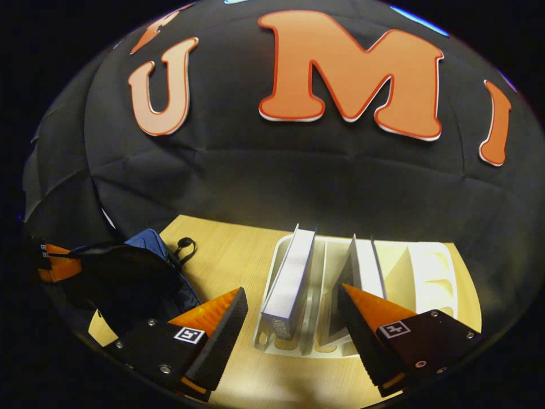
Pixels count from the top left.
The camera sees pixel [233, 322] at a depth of 9.9 cm.
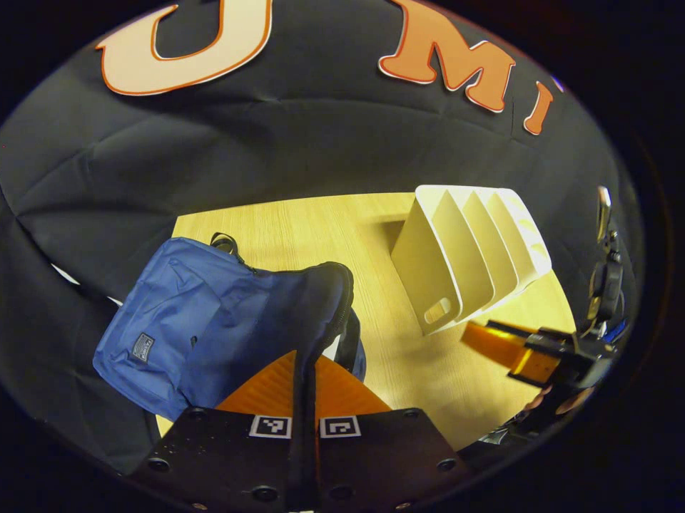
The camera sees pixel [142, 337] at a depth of 21.4 cm.
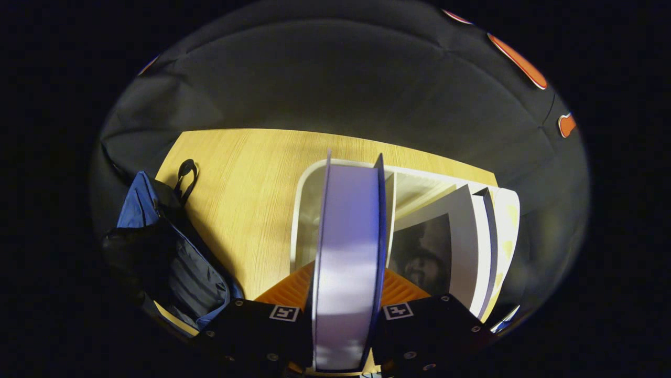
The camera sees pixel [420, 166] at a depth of 39.3 cm.
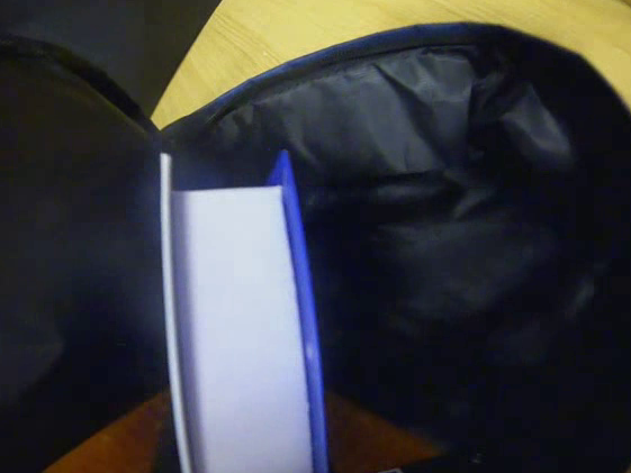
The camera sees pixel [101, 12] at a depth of 25.8 cm.
